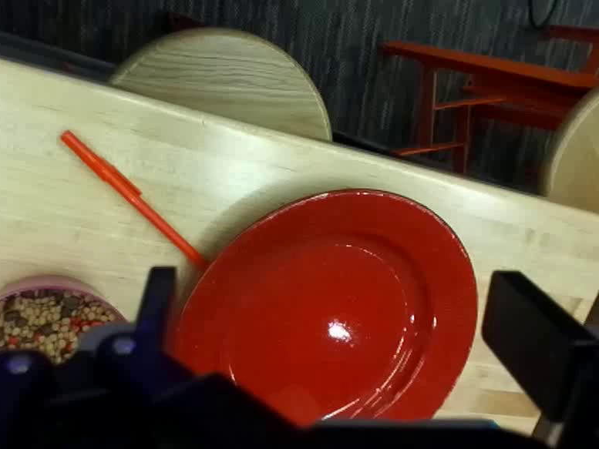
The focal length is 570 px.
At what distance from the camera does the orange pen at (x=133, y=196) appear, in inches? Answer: around 14.5 inches
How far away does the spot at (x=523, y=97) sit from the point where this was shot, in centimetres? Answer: around 114.1 centimetres
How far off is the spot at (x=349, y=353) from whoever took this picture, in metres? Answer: around 0.477 metres
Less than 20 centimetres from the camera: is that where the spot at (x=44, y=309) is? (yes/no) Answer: no
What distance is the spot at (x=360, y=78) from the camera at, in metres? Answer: around 1.446 metres
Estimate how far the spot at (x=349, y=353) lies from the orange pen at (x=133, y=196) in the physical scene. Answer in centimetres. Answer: around 22.5 centimetres
